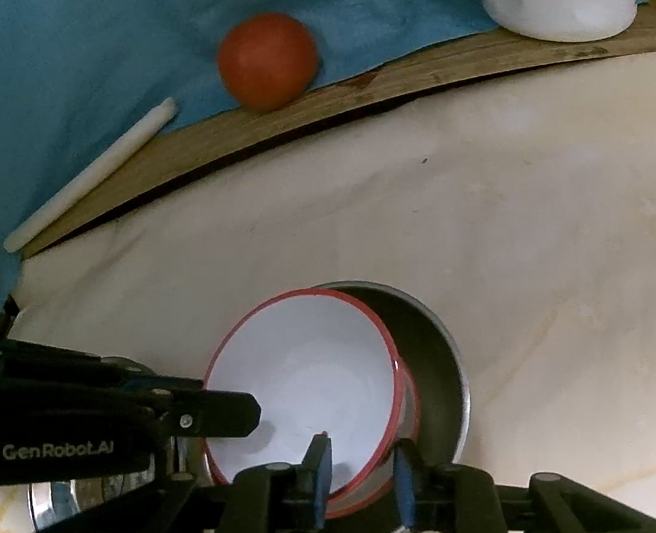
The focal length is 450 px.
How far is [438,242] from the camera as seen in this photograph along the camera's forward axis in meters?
0.24

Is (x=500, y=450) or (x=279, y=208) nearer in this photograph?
(x=500, y=450)

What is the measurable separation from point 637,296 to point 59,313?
0.47 metres

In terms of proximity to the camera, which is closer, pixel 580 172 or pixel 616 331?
pixel 616 331

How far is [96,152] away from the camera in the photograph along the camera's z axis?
367 mm

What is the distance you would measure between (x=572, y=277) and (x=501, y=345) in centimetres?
5.3

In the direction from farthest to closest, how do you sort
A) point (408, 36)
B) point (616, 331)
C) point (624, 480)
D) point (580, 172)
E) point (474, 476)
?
point (408, 36) → point (580, 172) → point (616, 331) → point (624, 480) → point (474, 476)

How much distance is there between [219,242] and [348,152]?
11.7 centimetres

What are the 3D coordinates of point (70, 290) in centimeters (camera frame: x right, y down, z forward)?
(-26.2, 1.6, 39.5)

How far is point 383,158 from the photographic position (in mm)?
307

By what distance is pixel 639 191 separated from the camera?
207 millimetres

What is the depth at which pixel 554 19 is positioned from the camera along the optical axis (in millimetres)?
212

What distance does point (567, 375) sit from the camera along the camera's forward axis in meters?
0.17

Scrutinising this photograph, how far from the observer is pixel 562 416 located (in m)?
0.16

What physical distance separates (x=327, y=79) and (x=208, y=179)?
141mm

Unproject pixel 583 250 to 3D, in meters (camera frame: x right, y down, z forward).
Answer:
(0.131, -0.012, 0.202)

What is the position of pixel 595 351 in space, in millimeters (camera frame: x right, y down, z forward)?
(119, 34, 168)

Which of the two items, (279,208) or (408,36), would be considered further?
(279,208)

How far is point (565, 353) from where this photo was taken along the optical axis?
174 millimetres

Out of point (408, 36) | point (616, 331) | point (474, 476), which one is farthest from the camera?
point (408, 36)

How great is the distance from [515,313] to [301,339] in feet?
0.35

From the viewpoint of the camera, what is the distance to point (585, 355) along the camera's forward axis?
0.555ft

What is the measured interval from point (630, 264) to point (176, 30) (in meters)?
0.35
